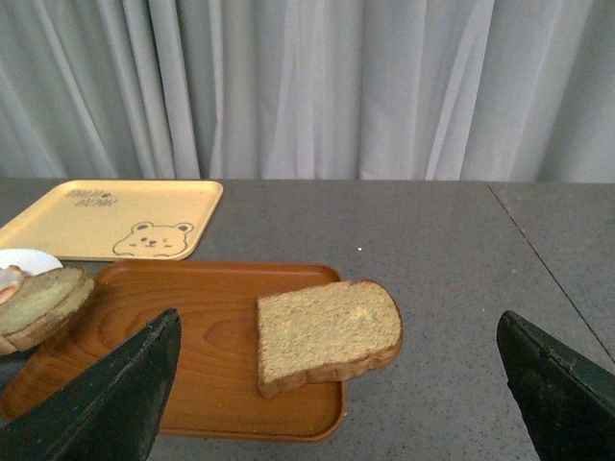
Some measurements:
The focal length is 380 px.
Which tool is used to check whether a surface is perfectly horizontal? A spirit level
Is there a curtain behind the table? Yes, a pale curtain hangs behind the table.
How far away does the pale yellow bear-print tray at pixel (110, 216) sit from the point where this was shot? Approximately 62.3 centimeters.
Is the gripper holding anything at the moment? No, the gripper's jaws are open and empty.
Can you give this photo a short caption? Bread slice on a tabletop tray
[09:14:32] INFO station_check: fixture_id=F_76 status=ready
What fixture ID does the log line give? F_76
How far away does the point at (185, 197) sit from the point where this was shot? Approximately 67.3 centimeters.
Which is nearer in depth, the point at (304, 292) or the point at (148, 90)? The point at (304, 292).
Depth of the brown wooden tray at pixel (203, 327) from the viewer? Approximately 41.9 centimeters.
